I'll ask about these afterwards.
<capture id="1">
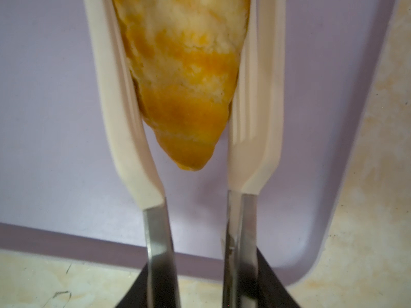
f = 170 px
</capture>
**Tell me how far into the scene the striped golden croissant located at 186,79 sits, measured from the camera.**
~75 millimeters

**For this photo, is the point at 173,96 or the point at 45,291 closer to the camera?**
the point at 173,96

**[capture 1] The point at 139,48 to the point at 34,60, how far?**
~87 millimeters

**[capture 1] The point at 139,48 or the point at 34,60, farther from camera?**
the point at 34,60

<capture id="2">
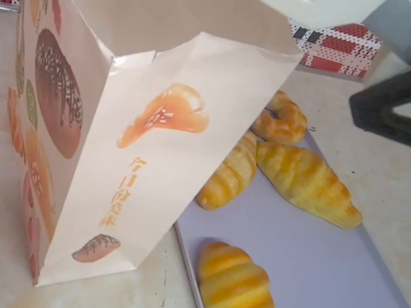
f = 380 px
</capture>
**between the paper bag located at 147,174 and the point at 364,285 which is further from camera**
the point at 364,285

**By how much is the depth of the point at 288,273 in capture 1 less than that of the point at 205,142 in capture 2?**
97 millimeters

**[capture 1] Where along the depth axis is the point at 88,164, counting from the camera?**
~116 millimeters

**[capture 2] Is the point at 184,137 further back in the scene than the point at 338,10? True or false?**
true

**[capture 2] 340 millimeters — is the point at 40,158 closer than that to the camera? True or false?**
true

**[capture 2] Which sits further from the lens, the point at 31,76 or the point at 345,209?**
the point at 345,209

